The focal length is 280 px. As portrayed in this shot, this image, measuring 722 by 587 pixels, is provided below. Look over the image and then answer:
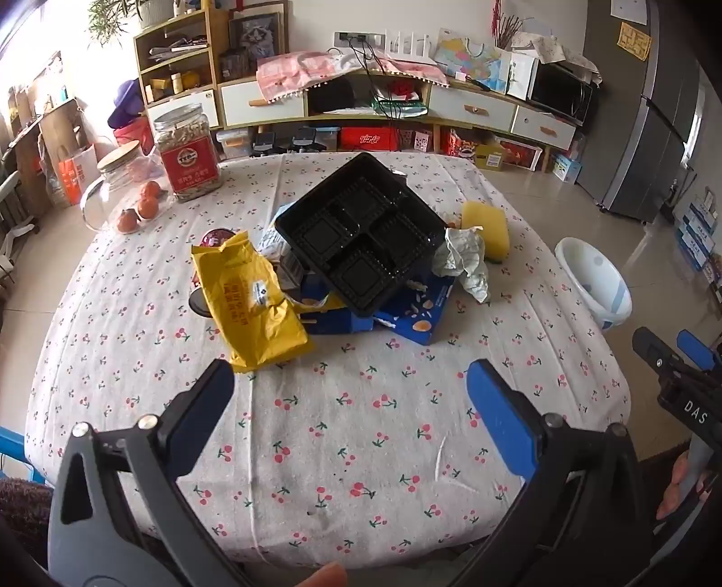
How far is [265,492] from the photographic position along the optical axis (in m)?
0.153

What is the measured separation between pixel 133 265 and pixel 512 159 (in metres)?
1.708

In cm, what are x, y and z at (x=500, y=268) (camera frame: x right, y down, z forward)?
(18.8, -1.9, 30.9)

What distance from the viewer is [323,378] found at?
0.731 ft

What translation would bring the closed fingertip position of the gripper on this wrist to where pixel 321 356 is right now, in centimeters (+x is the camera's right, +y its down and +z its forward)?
(-2.4, 2.8, 10.6)

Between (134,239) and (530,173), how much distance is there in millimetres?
1771

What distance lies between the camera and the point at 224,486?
15.1 cm

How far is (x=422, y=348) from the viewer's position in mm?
243

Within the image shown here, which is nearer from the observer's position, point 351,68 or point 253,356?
point 253,356

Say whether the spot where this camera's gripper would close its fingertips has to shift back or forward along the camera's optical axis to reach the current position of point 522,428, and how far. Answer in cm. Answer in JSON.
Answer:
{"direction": "back", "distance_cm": 7.0}

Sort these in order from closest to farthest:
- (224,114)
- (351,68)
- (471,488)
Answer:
(471,488)
(351,68)
(224,114)

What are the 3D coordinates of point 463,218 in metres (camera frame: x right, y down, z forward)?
(0.147, -0.084, 0.330)

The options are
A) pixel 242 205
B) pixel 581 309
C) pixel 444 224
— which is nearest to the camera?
pixel 444 224

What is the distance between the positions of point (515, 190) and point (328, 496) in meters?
1.383

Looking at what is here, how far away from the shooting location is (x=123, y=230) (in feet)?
1.103

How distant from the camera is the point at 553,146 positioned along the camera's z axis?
1138 millimetres

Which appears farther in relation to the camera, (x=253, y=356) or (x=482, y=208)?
(x=482, y=208)

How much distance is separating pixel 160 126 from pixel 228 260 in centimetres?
28.7

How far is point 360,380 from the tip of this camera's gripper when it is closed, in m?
0.103

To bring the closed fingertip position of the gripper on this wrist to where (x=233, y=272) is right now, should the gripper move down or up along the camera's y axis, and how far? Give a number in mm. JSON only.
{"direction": "up", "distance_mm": 45}

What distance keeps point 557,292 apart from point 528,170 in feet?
4.721

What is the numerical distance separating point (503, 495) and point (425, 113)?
1299 mm

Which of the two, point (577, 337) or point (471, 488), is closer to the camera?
point (471, 488)

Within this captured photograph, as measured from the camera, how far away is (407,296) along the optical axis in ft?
0.827

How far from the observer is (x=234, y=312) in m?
0.216

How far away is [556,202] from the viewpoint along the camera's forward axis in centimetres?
108.3

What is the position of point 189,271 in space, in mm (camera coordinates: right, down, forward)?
(-190, -15, 292)
